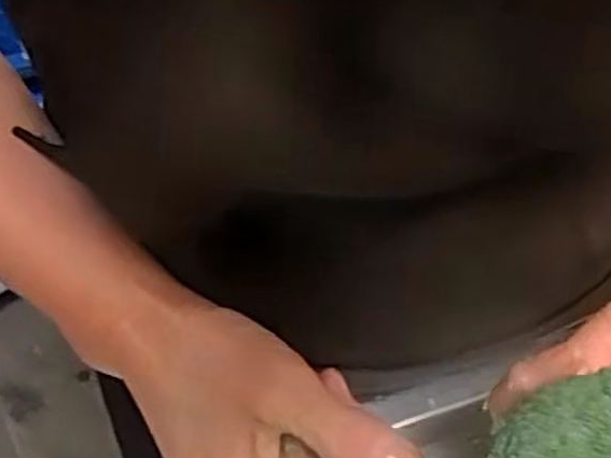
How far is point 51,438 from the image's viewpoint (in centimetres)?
124.9

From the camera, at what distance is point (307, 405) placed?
0.894 ft

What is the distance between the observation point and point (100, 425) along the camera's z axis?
1.24 metres

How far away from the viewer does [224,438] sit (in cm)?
27.9

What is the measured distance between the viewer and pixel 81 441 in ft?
4.05

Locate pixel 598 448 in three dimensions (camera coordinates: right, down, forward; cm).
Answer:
(8.9, 6.7, 23.1)

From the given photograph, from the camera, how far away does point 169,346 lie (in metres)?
0.30

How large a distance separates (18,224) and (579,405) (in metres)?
0.21

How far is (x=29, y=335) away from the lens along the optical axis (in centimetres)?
129.6

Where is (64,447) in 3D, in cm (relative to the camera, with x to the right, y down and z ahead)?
(-35.0, 32.5, 123.6)

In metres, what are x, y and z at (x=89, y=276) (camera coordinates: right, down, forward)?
(-0.078, 0.018, 0.307)

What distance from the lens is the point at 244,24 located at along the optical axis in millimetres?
232

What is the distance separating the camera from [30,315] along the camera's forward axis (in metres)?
1.32
